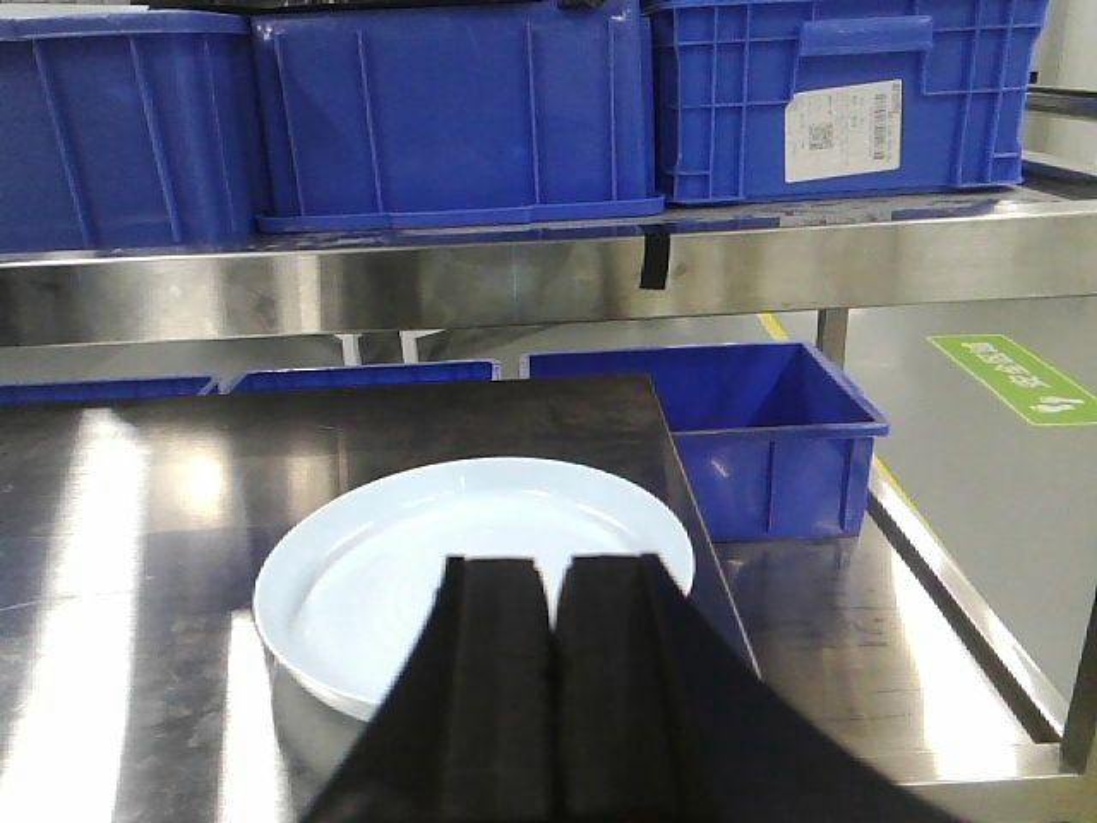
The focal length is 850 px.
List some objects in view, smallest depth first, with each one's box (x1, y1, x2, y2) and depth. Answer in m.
white plate: [254, 458, 694, 718]; 0.379 m
metal shelf: [0, 189, 1097, 346]; 0.576 m
blue plastic bin: [0, 5, 267, 252]; 0.625 m
blue plastic bin: [254, 0, 662, 231]; 0.732 m
blue plastic crate: [646, 0, 1049, 204]; 0.739 m
blue plastic bin: [523, 343, 888, 542]; 1.149 m

